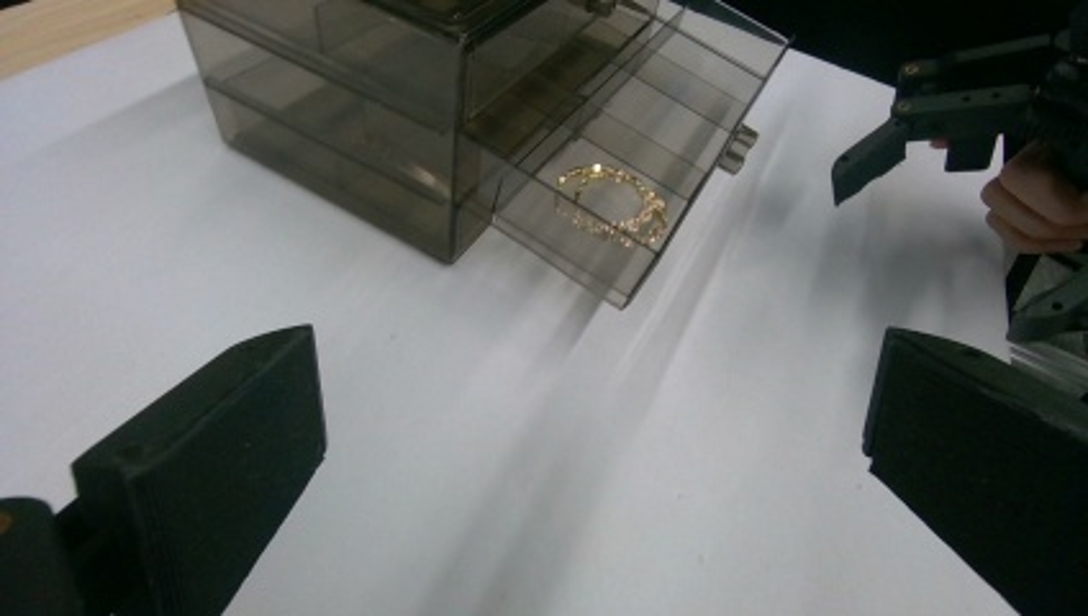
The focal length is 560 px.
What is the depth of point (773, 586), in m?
0.19
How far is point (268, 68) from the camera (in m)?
0.22
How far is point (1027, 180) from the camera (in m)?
0.26
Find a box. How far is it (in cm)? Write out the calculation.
Location: (535, 119)
Opposite edges: (250, 154), (737, 154)
Apparent size = 737 - 250 = 487 px
Physical size ≈ 23.1 cm
Depth = focal length · physical size / apparent size = 560 · 23.1 / 487 = 26.6 cm
